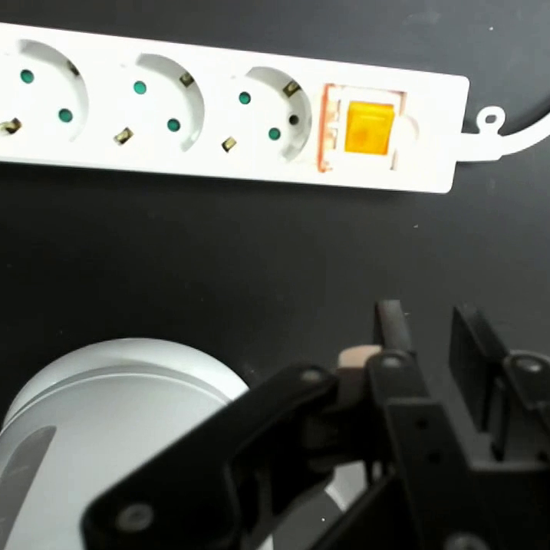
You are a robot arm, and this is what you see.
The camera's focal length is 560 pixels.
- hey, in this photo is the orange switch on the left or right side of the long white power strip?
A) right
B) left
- A) right
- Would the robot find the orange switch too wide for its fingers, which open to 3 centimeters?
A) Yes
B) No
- B) No
